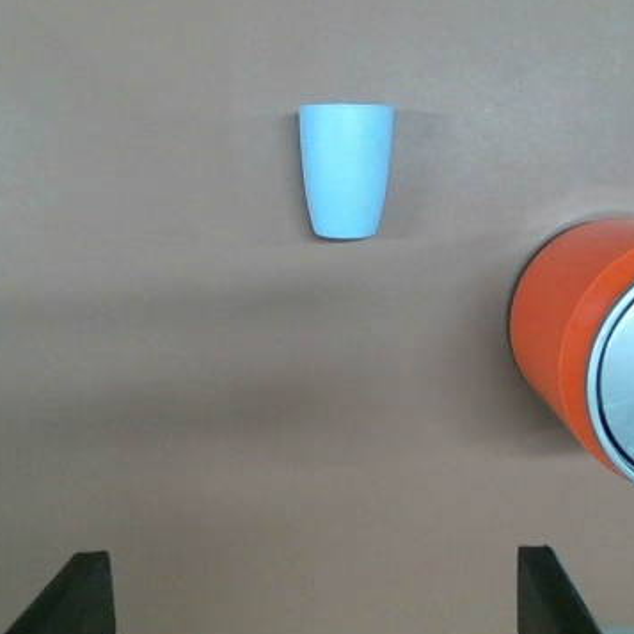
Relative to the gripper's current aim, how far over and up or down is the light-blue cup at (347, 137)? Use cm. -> right: 0.4, then up: 14.7
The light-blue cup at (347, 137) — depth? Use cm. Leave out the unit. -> 52.4
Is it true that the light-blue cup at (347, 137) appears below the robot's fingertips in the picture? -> no
